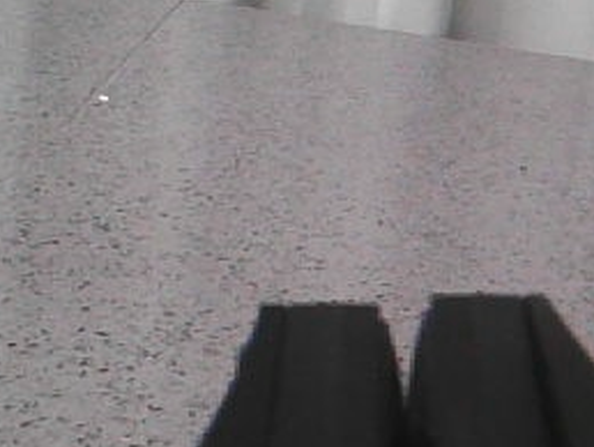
Of the point at (5, 167) and the point at (293, 100), which has the smaller depth? Answer in a sentence. Answer: Between the point at (5, 167) and the point at (293, 100), the one closer to the camera is the point at (5, 167).
Please report the distance between the lens and the point at (364, 167). Answer in millimetres. Answer in a sentence. Answer: The depth at the point at (364, 167) is 491 mm.
Guess how far the point at (150, 298) is from the lens. Answer in millimetres. Answer in a sentence. Answer: The camera's distance to the point at (150, 298) comes out to 371 mm.
camera to the point at (507, 247) distance pls
Answer in millimetres. Answer in a sentence. Answer: The photo places the point at (507, 247) at a depth of 438 mm.
The point at (14, 342) is how far from the camera? Answer in millimetres. Answer in a sentence. Answer: The point at (14, 342) appears at a camera distance of 339 mm.
Could you tell me how far apart the point at (293, 100) and the point at (5, 167) really are? Answer in millimetres. Answer in a sentence. Answer: The real-world distance between the point at (293, 100) and the point at (5, 167) is approximately 163 mm.
how far away is the point at (364, 167) from the point at (150, 298)
Answer in millimetres. Answer in a sentence. Answer: The straight-line distance between the point at (150, 298) and the point at (364, 167) is 149 mm.
